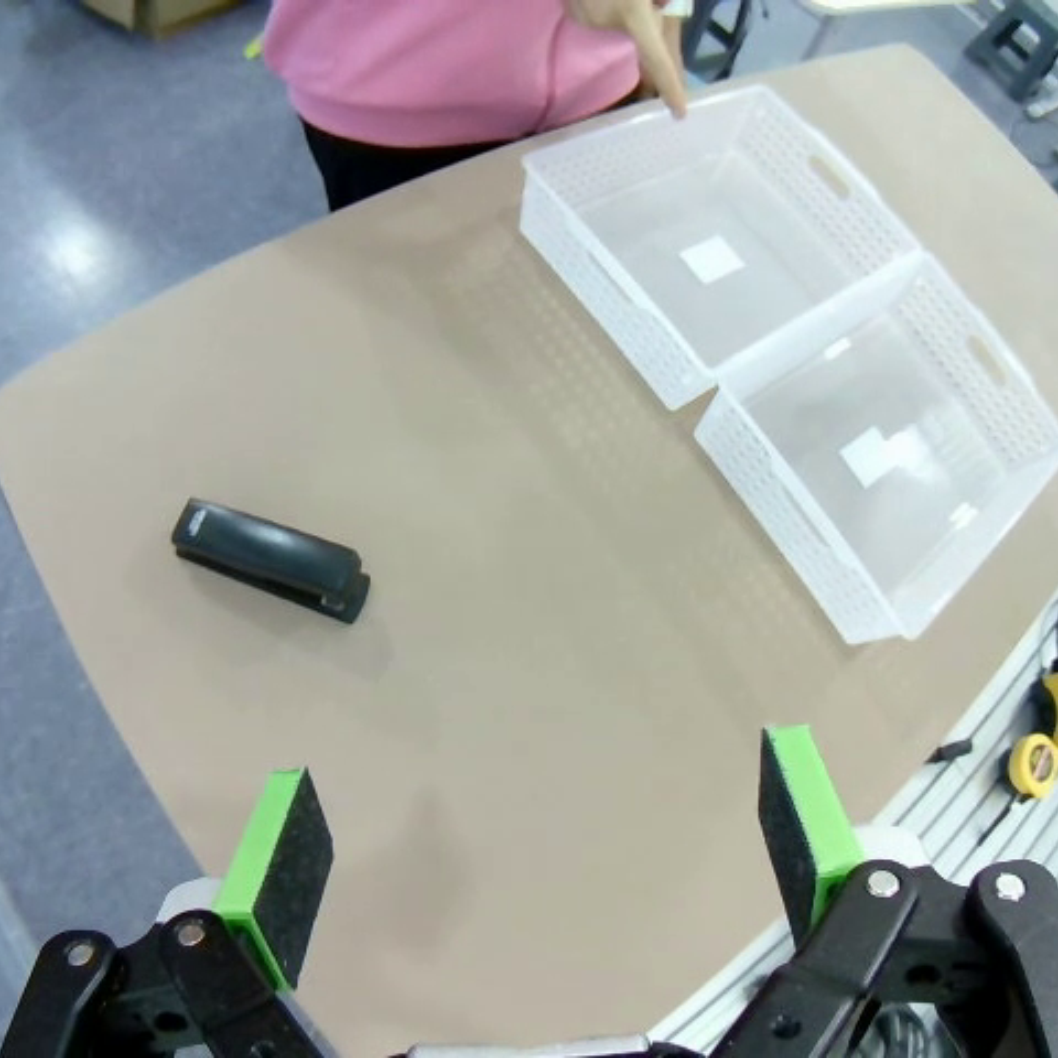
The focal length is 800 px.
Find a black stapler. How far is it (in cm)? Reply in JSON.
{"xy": [311, 571], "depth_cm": 43.3}
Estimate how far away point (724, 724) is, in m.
0.50
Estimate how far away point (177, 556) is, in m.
0.48
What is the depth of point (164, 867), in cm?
120.3
